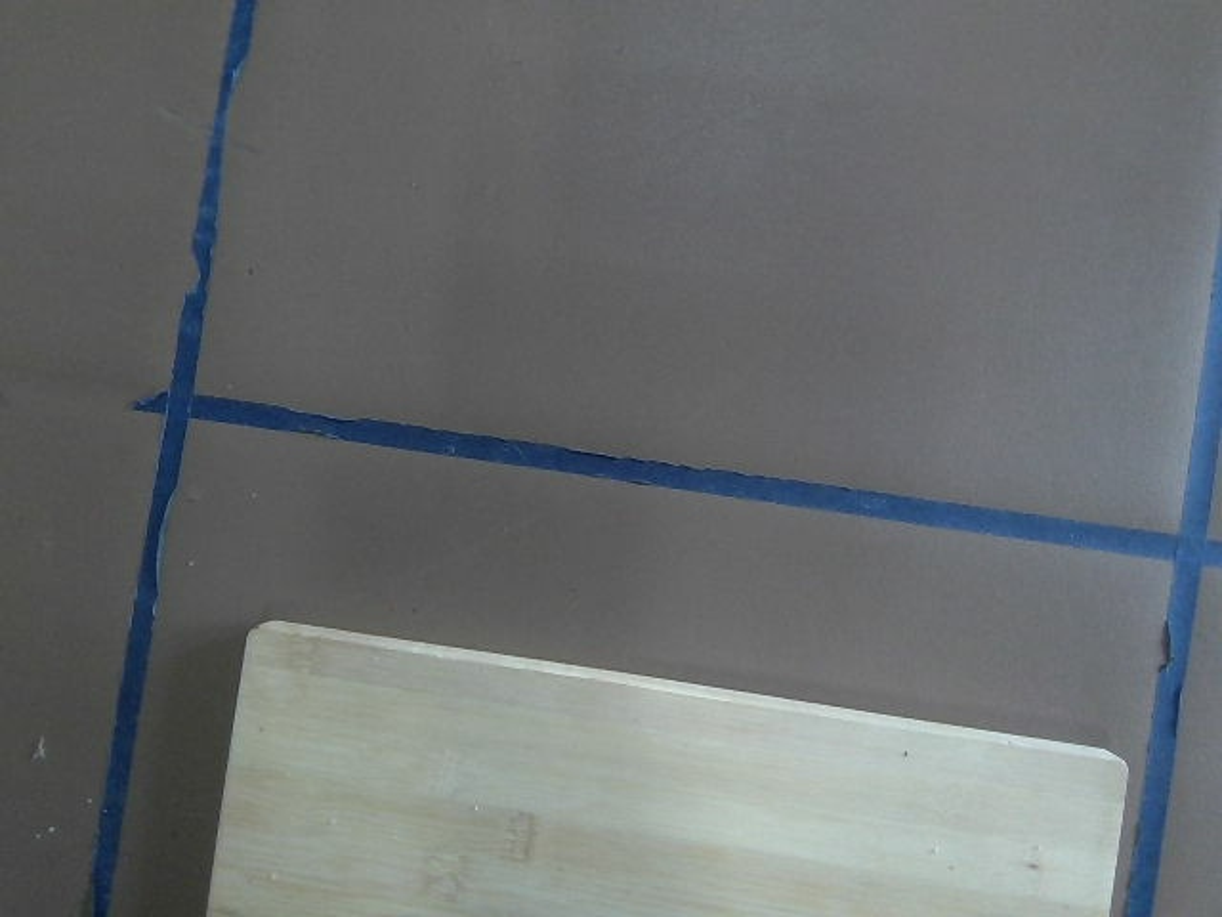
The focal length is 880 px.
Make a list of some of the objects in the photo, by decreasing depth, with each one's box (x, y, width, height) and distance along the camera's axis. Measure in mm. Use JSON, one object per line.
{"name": "blue tape", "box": [90, 0, 168, 917], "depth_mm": 364}
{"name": "blue tape", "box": [191, 395, 985, 165], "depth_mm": 346}
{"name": "blue tape", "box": [1127, 233, 95, 684], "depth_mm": 340}
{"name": "wooden cutting board", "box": [208, 623, 919, 294], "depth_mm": 337}

